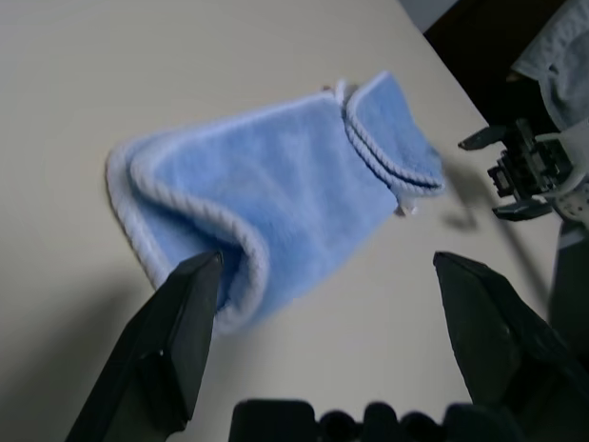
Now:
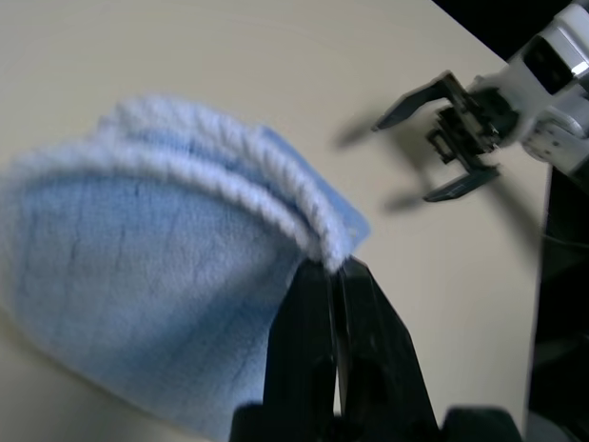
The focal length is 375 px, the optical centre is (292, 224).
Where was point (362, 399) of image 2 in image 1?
on the gripper
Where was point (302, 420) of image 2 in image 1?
on the gripper
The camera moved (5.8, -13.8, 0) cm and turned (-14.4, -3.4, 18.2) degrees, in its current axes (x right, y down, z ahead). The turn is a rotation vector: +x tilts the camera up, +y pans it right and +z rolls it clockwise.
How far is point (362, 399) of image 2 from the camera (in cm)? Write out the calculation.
Same point in image 1: it moves with the camera, so can't triangulate
Depth by eye ≈ 7.7 cm
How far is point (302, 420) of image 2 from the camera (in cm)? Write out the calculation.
Same point in image 1: it moves with the camera, so can't triangulate
Depth by eye ≈ 6.0 cm
